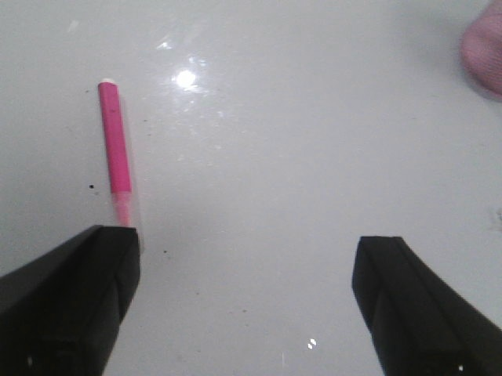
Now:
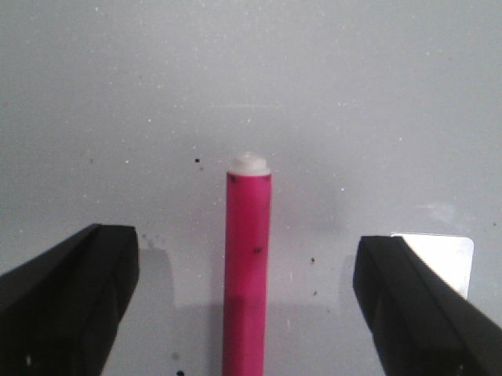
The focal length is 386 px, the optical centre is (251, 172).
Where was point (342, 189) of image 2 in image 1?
[151, 85]
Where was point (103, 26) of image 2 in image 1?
[46, 47]
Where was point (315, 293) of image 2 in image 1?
[148, 129]
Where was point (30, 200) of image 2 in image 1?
[17, 117]
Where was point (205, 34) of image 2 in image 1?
[86, 41]
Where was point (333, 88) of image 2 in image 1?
[140, 50]
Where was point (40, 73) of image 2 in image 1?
[21, 68]
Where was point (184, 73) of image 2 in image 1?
[79, 56]
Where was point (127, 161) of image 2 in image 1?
[58, 93]
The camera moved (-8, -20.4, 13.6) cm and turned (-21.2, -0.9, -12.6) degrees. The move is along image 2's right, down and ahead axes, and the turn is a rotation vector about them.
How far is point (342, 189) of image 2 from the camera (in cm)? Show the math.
In image 1: (151, 85)
Lens distortion: small
Corrected for the turn = (151, 85) rotated by (21.2, 0.9, 12.6) degrees = (182, -110)
Parallax in y = -110 - 189 = -299 px
Pixels from centre = -110 - 172 = -282 px
Depth = (focal length * move down - pixels from centre * move ahead) / parallax = (386 * (-20.4) - (-282) * 13.6) / (-299) = (-7874.4 - (-3835.2)) / (-299) = -4039.2 / (-299) = 13.5 cm
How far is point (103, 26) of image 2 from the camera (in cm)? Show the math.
In image 1: (46, 47)
Lens distortion: small
Corrected for the turn = (46, 47) rotated by (21.2, 0.9, 12.6) degrees = (61, -196)
Parallax in y = -196 - 26 = -222 px
Pixels from centre = -196 - 172 = -368 px
Depth = (focal length * move down - pixels from centre * move ahead) / parallax = (386 * (-20.4) - (-368) * 13.6) / (-222) = (-7874.4 - (-5004.8)) / (-222) = -2869.6 / (-222) = 12.9 cm
